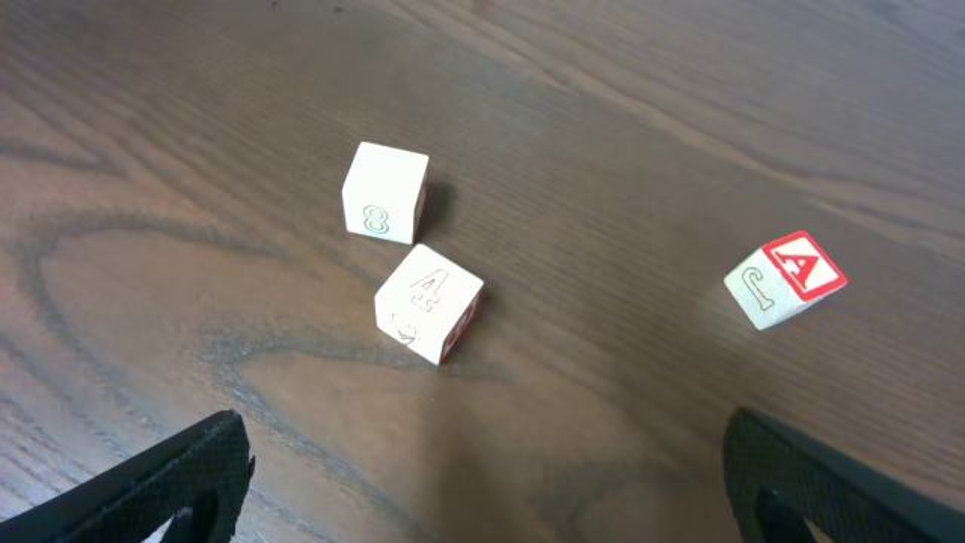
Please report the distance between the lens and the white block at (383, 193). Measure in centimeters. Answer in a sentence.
From where the picture was taken, the white block at (383, 193) is about 19.6 centimeters away.

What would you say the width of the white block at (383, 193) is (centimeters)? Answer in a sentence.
The white block at (383, 193) measures 3.1 centimeters across.

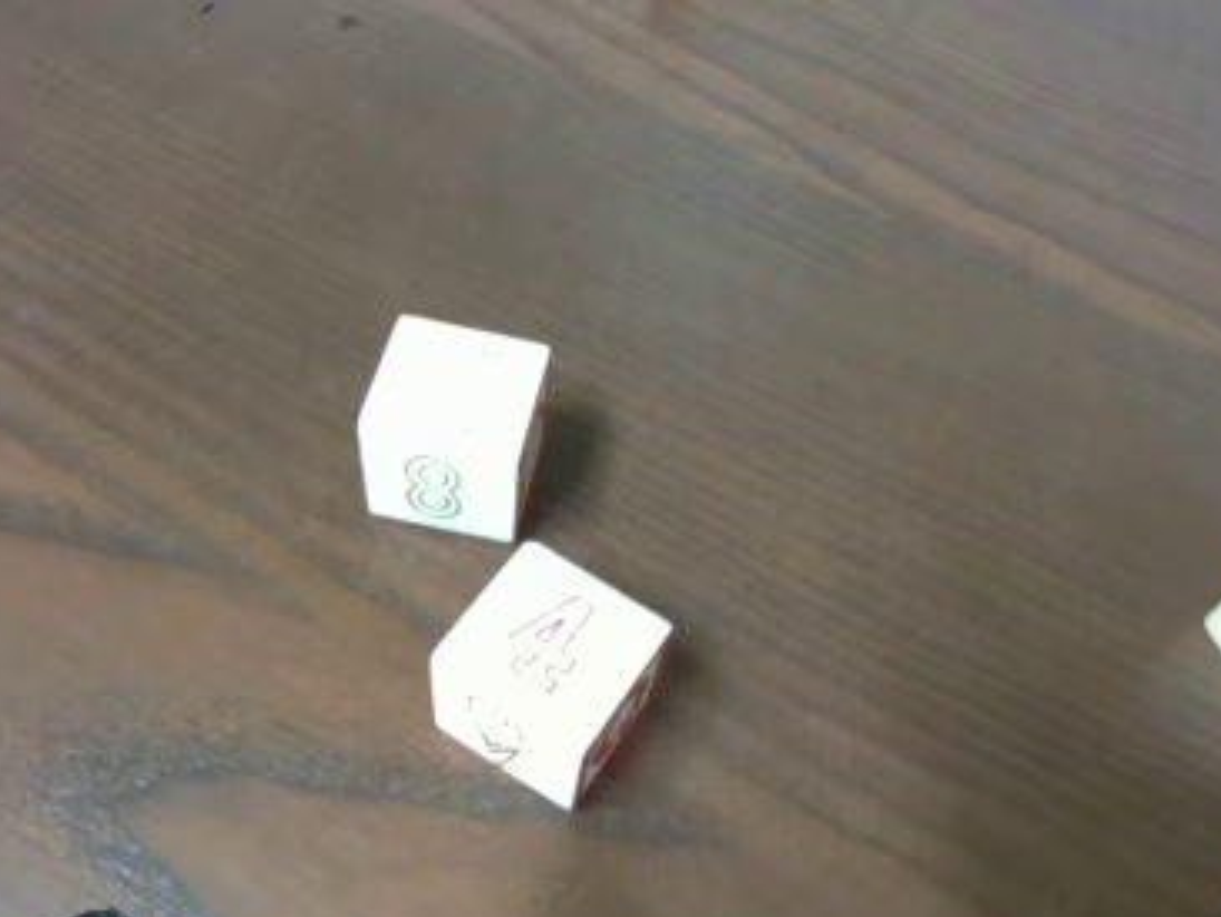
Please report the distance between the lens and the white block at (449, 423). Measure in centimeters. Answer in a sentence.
From where the picture was taken, the white block at (449, 423) is about 19.6 centimeters away.

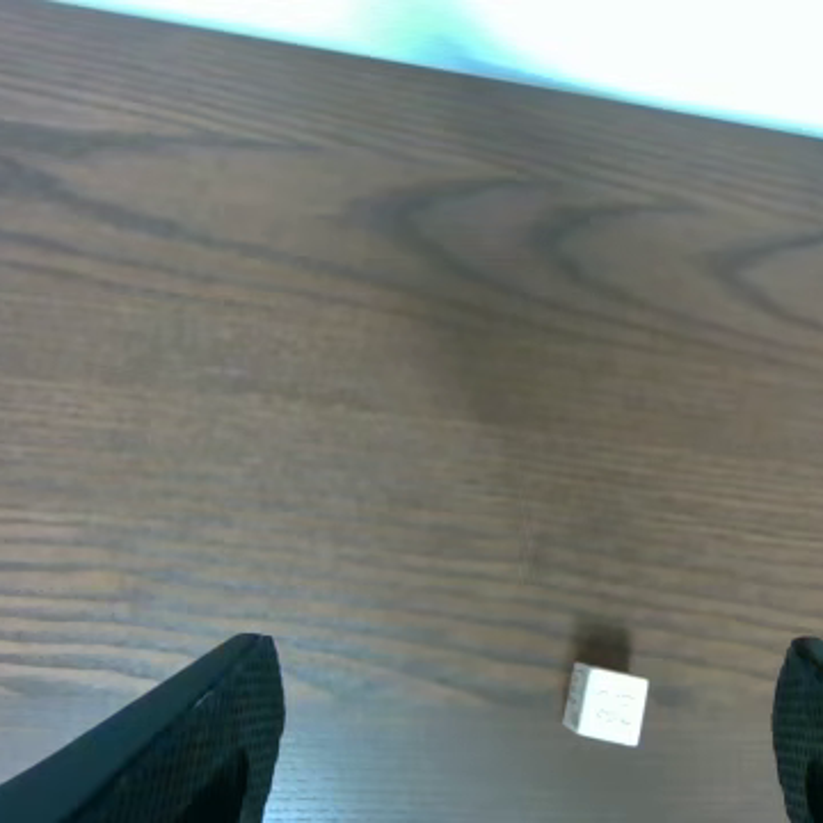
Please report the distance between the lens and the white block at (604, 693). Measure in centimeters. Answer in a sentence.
From where the picture was taken, the white block at (604, 693) is about 34.7 centimeters away.

